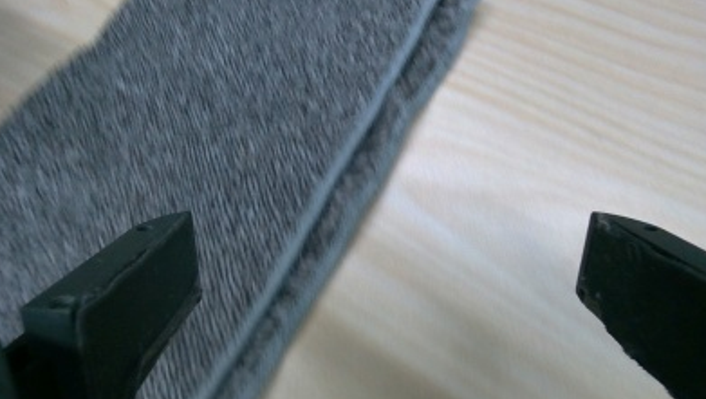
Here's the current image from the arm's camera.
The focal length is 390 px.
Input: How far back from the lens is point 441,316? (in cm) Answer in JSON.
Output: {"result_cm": 13}
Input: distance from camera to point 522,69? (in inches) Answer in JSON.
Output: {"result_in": 7}
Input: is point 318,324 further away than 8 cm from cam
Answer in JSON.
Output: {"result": true}
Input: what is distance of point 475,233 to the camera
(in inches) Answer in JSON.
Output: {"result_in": 5}
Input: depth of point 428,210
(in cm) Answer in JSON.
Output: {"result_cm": 14}
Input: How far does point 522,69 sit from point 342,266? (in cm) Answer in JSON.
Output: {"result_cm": 11}
